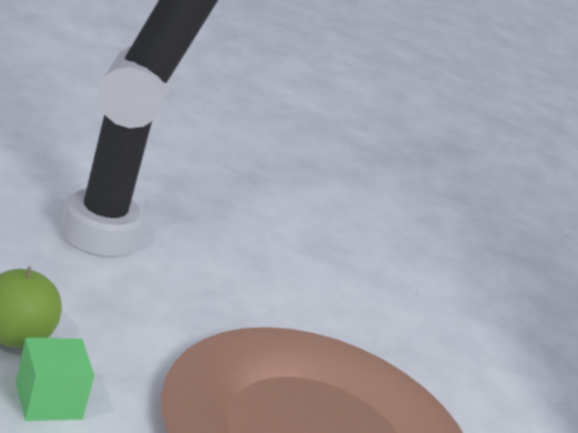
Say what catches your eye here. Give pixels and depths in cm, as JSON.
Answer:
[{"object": "block", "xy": [54, 379], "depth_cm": 77.8}]

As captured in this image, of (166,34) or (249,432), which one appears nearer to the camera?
(249,432)

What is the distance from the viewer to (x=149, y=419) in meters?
0.830

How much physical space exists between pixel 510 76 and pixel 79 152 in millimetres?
928

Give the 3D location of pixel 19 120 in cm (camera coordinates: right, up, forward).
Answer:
(-29.2, 10.4, 118.9)

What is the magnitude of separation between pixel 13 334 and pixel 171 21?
0.937 ft

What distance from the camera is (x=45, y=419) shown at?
79.5cm

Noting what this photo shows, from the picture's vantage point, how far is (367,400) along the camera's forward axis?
0.925m

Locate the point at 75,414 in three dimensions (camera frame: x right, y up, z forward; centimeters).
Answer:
(-15.6, -14.5, 80.3)

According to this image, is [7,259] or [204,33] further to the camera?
[204,33]

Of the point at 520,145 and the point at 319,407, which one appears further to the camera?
the point at 520,145

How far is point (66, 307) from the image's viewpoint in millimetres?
922

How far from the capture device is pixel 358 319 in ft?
3.415

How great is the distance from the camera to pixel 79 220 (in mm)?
987

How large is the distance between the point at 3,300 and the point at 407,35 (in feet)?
3.928

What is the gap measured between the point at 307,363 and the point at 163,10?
0.322 meters

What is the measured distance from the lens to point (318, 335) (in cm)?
97.1

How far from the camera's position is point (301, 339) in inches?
37.78
